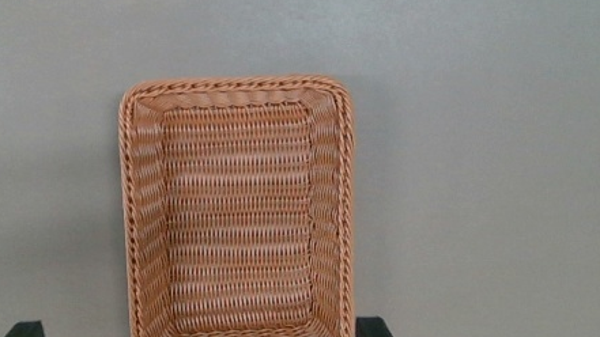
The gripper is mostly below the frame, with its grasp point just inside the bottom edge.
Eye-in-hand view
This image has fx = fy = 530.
For the fingertips to be even with the basket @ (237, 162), the arm must advance 44.5 centimeters.
I need to move sideways to line up with the basket, and the move is 1.7 centimeters right.
